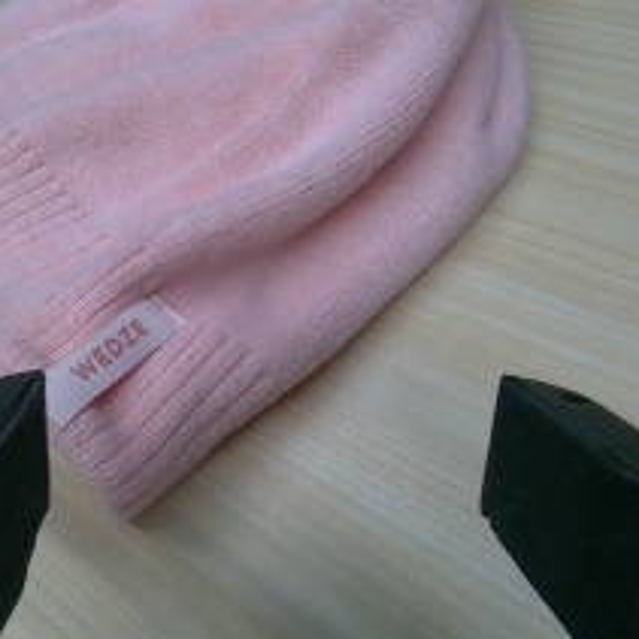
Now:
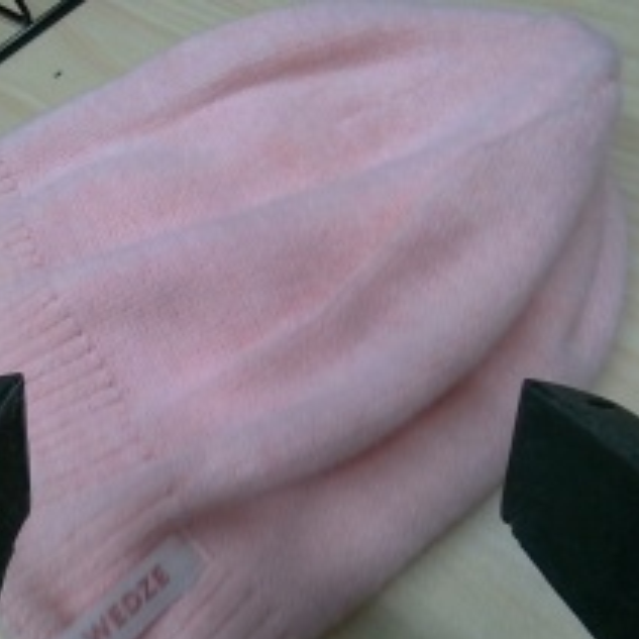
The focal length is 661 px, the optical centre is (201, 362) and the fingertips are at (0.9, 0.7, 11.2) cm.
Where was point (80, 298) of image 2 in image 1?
[38, 130]
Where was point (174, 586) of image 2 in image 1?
[153, 336]
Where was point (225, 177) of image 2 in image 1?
[163, 41]
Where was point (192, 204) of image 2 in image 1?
[134, 61]
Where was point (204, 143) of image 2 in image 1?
[140, 20]
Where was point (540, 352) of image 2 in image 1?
[462, 136]
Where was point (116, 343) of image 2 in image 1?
[76, 172]
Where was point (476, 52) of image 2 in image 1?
out of view
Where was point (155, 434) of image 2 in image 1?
[120, 231]
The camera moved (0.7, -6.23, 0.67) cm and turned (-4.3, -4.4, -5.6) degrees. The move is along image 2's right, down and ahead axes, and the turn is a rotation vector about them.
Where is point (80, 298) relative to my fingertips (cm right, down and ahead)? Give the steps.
Match in image 1: (38, 130)
Lens distortion: small
Corrected for the turn = (38, 130) rotated by (4.3, 4.4, 5.6) degrees = (113, 64)
Parallax in y = 64 - 298 = -234 px
Pixels from centre = 64 - 362 = -298 px
Depth = (focal length · move down - pixels from centre · move ahead) / parallax = (661 · (-6.23) - (-298) · 0.67) / (-234) = (-4118.03 - (-199.66)) / (-234) = -3918.37 / (-234) = 16.7 cm
Right of the camera = (x - centre x) · depth / focal length = (80 - 201) · 16.7 / 661 = -3.1 cm
Down from the camera = (y - centre y) · depth / focal length = (298 - 362) · 16.7 / 661 = -1.6 cm
Offset = (right, down, depth) - fingertips = (-3.1, -1.6, 16.7) - (0.9, 0.7, 11.2) = (-4.0, -2.3, 5.5) cm
If I closed now, would that point be between the fingertips? no
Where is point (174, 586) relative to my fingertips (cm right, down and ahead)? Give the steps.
Match in image 1: (153, 336)
Lens distortion: small
Corrected for the turn = (153, 336) rotated by (4.3, 4.4, 5.6) degrees = (209, 284)
Parallax in y = 284 - 586 = -302 px
Pixels from centre = 284 - 362 = -78 px
Depth = (focal length · move down - pixels from centre · move ahead) / parallax = (661 · (-6.23) - (-78) · 0.67) / (-302) = (-4118.03 - (-52.26)) / (-302) = -4065.77 / (-302) = 13.5 cm
Right of the camera = (x - centre x) · depth / focal length = (174 - 201) · 13.5 / 661 = -0.6 cm
Down from the camera = (y - centre y) · depth / focal length = (586 - 362) · 13.5 / 661 = 4.6 cm
Offset = (right, down, depth) - fingertips = (-0.6, 4.6, 13.5) - (0.9, 0.7, 11.2) = (-1.5, 3.9, 2.3) cm
If I closed now, would that point be between the fingertips? no
